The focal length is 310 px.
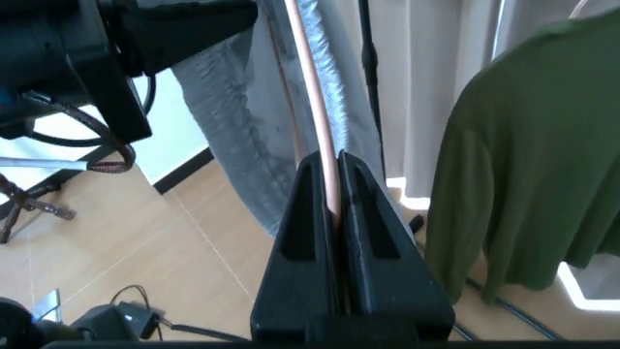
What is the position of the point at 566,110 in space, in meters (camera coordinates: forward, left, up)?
(0.355, -0.296, 0.076)

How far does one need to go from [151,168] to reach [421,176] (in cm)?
148.6

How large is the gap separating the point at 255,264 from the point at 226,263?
0.460 feet

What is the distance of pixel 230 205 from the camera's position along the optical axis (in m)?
1.546

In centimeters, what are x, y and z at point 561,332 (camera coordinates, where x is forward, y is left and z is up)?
(86.1, -70.4, -43.0)

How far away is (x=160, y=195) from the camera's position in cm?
175.7

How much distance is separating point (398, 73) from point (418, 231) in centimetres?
62.2

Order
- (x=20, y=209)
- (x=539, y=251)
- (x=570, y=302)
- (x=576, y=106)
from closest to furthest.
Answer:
1. (x=576, y=106)
2. (x=539, y=251)
3. (x=570, y=302)
4. (x=20, y=209)

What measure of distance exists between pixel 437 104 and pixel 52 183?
7.868 ft

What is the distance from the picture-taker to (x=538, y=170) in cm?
41.1

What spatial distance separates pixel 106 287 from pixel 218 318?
2.130 feet

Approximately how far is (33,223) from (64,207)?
8.93 inches

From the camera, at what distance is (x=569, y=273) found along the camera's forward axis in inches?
36.72

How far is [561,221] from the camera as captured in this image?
0.471 meters

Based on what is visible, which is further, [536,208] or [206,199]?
[206,199]

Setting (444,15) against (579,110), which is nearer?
(579,110)

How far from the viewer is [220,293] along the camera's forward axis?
1.264 metres

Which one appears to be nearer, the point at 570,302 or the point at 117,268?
the point at 570,302

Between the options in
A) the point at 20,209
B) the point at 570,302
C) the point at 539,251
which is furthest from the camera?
the point at 20,209

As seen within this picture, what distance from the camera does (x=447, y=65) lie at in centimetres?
75.1

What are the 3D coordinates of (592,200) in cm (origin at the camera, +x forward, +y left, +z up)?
(47.5, -43.7, -3.6)

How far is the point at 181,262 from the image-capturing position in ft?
4.667

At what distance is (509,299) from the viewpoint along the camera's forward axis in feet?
3.100
